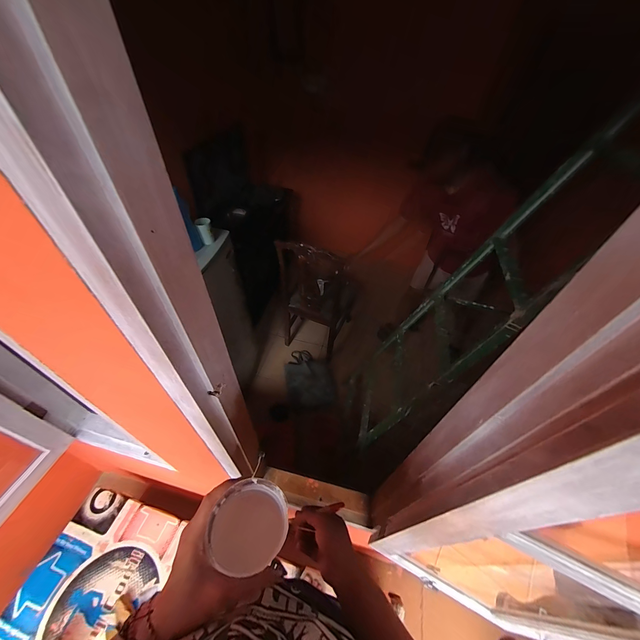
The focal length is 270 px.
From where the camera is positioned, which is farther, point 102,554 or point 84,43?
point 102,554

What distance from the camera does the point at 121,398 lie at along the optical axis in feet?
3.011

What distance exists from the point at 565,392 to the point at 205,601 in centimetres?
39.9

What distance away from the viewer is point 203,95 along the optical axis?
1.380m

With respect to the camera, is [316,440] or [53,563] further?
[316,440]

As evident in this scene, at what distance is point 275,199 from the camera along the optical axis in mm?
2158

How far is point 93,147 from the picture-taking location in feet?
0.646

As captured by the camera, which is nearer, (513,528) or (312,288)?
(513,528)

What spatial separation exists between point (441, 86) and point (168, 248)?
166.1 centimetres

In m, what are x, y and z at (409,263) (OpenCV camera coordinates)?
(0.634, -0.400, 1.925)

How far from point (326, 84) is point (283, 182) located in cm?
66.4

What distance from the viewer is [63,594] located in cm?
98.8

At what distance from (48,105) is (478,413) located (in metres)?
0.487

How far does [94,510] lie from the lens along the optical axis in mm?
1127

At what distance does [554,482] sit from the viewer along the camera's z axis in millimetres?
224

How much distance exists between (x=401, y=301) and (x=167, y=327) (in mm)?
1942

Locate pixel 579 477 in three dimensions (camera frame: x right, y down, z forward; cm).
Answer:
(19.8, 12.0, 20.7)

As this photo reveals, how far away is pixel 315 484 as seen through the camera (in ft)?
3.018

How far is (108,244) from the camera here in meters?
0.226

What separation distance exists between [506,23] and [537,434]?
143.8 centimetres

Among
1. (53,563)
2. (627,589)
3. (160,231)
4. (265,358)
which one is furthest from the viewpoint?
(265,358)

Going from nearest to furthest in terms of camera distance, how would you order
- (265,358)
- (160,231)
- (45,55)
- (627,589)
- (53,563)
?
(45,55) < (160,231) < (627,589) < (53,563) < (265,358)

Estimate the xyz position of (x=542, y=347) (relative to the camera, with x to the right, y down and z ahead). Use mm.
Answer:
(211, 26, 258)
